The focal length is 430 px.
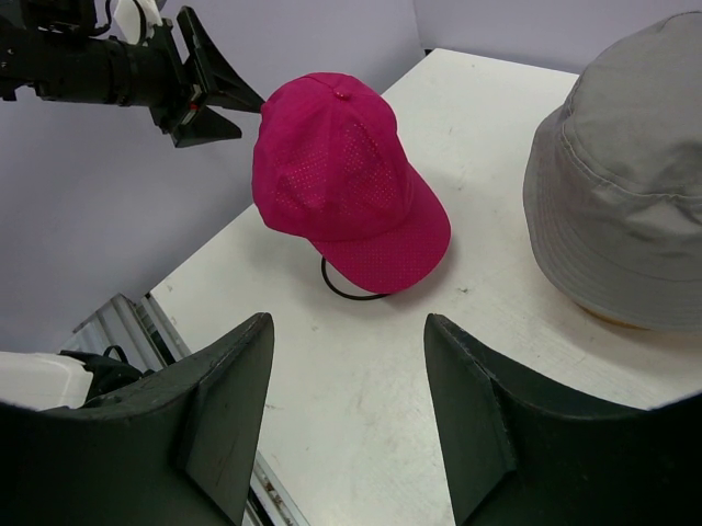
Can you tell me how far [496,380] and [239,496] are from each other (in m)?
0.071

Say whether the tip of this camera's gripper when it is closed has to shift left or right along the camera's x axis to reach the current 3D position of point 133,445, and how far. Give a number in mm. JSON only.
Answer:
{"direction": "left", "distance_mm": 26}

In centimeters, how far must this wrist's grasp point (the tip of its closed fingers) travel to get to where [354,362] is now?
35.6

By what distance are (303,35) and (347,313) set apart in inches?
18.63

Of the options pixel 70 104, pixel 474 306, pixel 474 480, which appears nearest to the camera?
pixel 474 480

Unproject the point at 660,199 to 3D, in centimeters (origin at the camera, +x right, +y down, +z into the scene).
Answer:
(20.5, -4.0, 28.1)

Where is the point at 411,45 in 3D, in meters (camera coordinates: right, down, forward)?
(0.126, -0.433, 0.860)

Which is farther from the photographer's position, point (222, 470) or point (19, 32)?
point (19, 32)

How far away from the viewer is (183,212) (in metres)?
0.712

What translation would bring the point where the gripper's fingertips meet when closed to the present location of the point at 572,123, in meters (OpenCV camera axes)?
(0.164, -0.119, 0.161)

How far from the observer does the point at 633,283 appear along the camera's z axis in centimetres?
33.3

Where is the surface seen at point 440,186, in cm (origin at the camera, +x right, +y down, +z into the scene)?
(13.0, -10.6, 61.4)

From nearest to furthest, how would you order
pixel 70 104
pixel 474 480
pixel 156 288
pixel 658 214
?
pixel 474 480
pixel 658 214
pixel 70 104
pixel 156 288

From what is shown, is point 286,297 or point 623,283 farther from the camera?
point 286,297

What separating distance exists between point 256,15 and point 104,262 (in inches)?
17.38

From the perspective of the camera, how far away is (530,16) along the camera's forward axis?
25.83 inches

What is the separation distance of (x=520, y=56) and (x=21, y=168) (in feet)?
2.495

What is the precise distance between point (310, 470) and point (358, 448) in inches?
2.08

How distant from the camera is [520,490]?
0.064 meters

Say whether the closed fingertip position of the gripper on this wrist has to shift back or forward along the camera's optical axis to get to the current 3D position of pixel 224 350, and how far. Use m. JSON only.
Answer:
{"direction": "back", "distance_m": 0.044}

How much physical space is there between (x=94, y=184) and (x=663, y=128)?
0.651 metres

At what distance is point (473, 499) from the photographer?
8.8cm

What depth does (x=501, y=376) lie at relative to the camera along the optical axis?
86mm

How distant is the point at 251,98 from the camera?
45.6 centimetres

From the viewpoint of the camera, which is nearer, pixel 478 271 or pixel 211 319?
pixel 478 271

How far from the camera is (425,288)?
0.520m

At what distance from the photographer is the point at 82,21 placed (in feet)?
1.161
